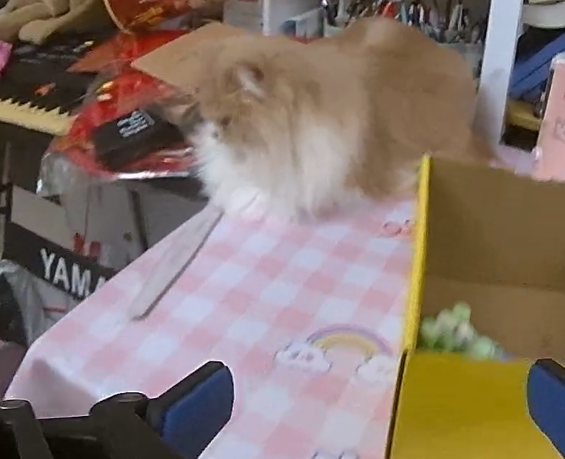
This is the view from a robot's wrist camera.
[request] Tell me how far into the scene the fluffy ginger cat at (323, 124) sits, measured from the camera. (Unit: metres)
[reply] 0.505 m
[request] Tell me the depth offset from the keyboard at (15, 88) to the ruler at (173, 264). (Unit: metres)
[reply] -0.438 m
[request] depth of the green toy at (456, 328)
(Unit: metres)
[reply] 0.346 m
